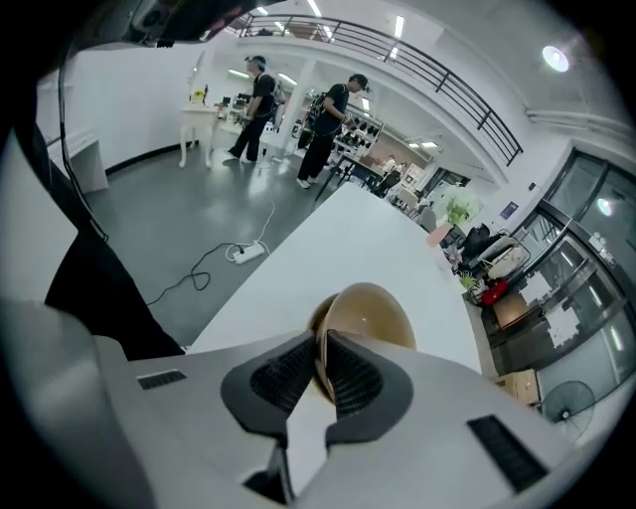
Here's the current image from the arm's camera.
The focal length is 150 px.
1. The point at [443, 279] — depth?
0.46 m
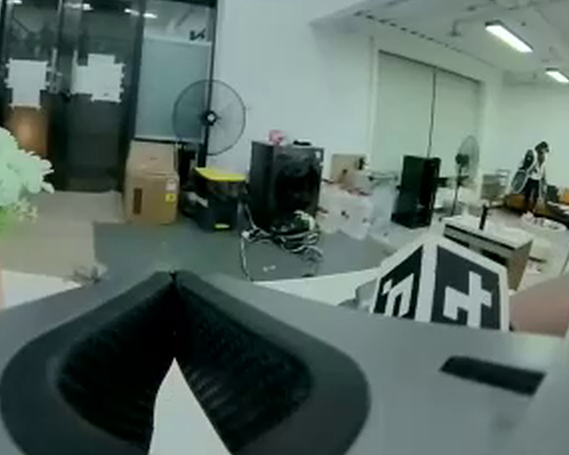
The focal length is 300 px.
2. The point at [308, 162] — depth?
3.44 m
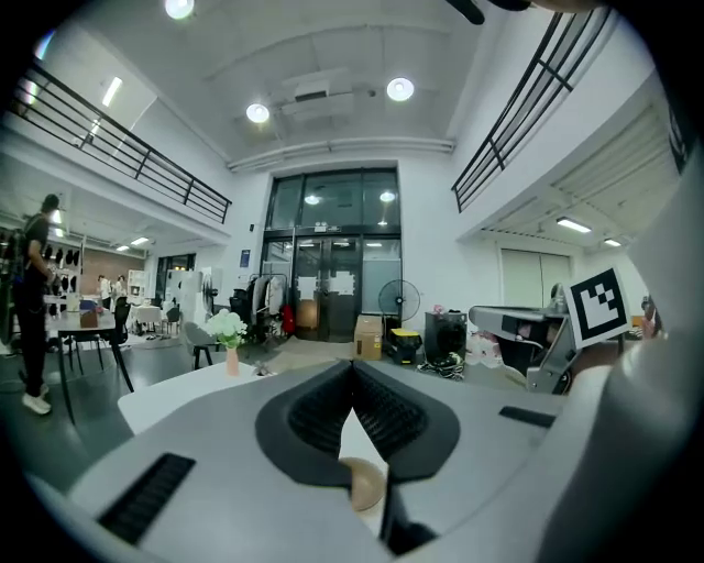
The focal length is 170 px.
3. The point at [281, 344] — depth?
3.57 m
